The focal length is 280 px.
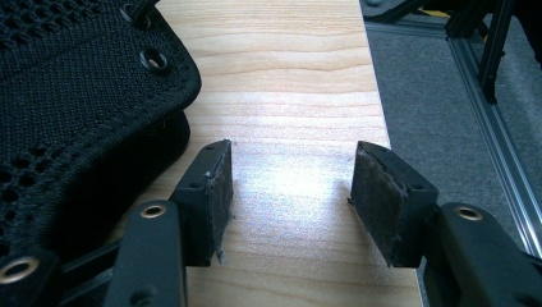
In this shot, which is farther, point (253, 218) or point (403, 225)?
point (253, 218)

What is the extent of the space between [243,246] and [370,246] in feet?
0.17

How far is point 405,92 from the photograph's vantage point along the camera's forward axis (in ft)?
3.65

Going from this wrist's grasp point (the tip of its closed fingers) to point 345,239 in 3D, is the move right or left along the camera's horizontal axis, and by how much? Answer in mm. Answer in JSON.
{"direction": "right", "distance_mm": 22}

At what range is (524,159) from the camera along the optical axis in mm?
954

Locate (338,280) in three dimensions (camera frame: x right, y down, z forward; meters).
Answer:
(0.027, 0.049, 0.107)

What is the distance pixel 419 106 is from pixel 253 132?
1.13m

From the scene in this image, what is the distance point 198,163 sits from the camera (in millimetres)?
86

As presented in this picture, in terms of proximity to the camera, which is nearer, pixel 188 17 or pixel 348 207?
pixel 348 207

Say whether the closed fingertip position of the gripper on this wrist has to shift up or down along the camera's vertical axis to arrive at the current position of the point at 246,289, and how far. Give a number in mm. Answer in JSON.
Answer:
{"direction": "down", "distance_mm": 43}

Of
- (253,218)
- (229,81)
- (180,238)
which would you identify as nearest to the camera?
(180,238)

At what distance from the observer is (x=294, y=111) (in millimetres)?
139

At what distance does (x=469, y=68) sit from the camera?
3.683 feet

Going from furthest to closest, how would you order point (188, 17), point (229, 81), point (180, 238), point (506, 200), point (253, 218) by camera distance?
point (506, 200) > point (188, 17) > point (229, 81) > point (253, 218) > point (180, 238)

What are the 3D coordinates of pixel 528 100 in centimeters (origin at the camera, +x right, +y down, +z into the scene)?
(100.0, -20.9, 106.5)

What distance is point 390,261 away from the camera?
78 mm

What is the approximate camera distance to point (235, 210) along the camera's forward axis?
119mm

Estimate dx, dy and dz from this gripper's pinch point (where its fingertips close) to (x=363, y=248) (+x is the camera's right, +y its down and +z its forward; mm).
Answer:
(29, 30, 0)

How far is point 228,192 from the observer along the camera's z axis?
99 mm

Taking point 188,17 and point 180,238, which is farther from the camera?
point 188,17

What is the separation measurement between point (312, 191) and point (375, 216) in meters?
0.04

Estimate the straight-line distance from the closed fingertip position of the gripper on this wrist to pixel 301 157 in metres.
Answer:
0.02

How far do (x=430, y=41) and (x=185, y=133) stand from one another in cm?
144.9

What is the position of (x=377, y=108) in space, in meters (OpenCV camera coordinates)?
(0.054, -0.023, 0.139)

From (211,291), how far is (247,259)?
1.8 cm

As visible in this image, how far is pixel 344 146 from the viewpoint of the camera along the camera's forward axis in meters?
0.13
